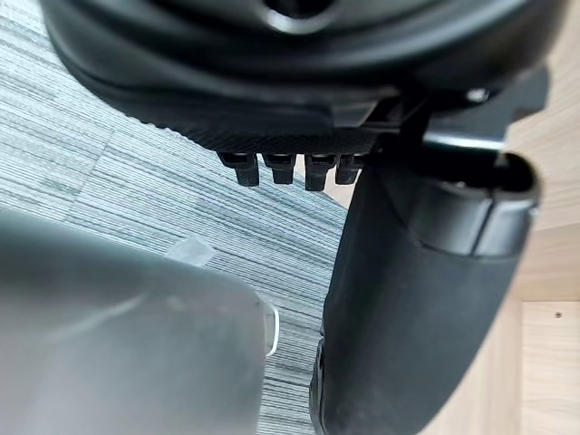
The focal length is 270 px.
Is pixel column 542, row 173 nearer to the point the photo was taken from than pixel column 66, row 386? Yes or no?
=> no
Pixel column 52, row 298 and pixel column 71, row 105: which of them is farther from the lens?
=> pixel column 71, row 105
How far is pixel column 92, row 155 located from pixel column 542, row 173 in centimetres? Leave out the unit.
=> 61.0
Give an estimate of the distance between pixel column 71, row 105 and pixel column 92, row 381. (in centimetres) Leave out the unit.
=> 51.7
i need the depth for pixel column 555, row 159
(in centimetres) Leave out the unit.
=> 28.0
